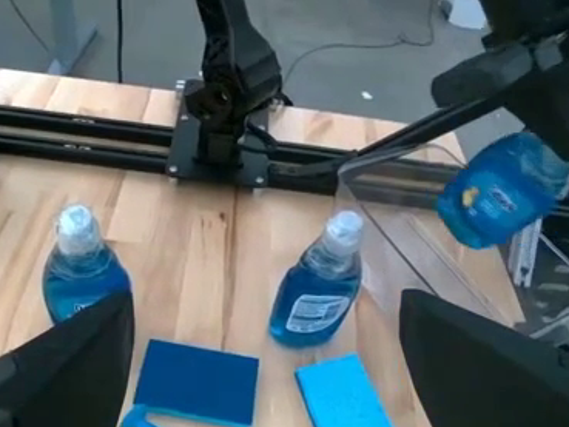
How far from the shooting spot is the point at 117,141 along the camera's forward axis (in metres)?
0.642

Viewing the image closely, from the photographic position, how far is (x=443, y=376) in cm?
9.2

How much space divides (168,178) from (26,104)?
0.242 metres

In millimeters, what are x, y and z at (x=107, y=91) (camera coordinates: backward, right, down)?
(-717, -263, -180)

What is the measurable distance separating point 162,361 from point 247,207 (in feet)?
0.767

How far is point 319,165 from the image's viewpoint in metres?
0.652

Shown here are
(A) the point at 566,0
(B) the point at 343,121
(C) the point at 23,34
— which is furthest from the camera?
(C) the point at 23,34

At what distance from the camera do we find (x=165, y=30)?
8.469 ft

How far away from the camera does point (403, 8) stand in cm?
334.0

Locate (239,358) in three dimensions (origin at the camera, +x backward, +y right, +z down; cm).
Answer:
(-45.7, -4.2, 13.4)

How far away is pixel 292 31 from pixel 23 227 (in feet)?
8.458

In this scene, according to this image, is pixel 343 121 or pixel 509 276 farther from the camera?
pixel 343 121

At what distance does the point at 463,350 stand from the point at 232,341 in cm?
41.7

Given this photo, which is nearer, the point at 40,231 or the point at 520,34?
the point at 520,34

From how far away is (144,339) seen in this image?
0.463 metres

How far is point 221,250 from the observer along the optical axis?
559mm

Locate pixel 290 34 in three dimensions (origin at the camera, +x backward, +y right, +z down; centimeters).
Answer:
(-284.4, 2.5, -99.9)

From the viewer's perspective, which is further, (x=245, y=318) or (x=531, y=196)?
(x=245, y=318)

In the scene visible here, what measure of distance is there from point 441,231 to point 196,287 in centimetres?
31.2

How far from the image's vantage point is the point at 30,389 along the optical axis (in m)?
0.060

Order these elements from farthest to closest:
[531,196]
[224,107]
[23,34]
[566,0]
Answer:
1. [23,34]
2. [224,107]
3. [531,196]
4. [566,0]

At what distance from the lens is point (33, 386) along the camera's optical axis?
61 mm

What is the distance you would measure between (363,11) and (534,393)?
11.200 ft
